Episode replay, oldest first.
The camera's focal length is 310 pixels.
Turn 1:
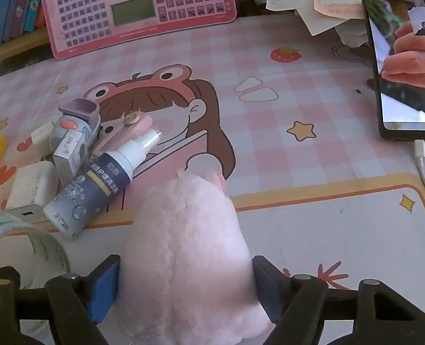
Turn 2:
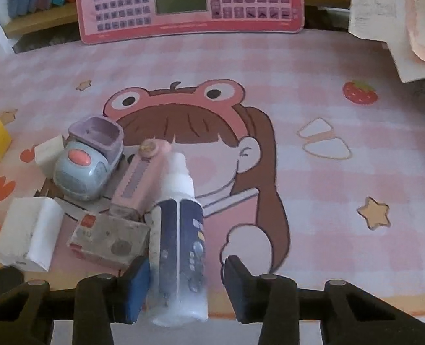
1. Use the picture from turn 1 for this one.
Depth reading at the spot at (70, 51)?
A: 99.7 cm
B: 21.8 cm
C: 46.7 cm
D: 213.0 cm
C
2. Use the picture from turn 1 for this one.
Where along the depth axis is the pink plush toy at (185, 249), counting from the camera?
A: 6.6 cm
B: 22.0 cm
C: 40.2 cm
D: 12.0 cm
D
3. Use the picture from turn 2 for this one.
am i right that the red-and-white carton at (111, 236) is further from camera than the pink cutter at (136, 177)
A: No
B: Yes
A
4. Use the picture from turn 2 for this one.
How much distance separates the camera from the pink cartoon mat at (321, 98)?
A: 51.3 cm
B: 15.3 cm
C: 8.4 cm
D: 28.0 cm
D
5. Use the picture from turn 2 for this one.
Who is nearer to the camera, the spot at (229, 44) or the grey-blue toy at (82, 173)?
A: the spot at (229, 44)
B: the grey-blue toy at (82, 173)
B
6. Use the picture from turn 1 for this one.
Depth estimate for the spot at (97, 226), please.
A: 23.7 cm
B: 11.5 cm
A
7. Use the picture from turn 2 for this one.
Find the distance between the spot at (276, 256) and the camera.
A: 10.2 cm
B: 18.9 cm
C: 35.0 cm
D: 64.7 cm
B
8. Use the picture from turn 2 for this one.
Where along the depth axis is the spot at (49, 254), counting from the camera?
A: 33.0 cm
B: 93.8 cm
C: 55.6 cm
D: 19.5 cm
D
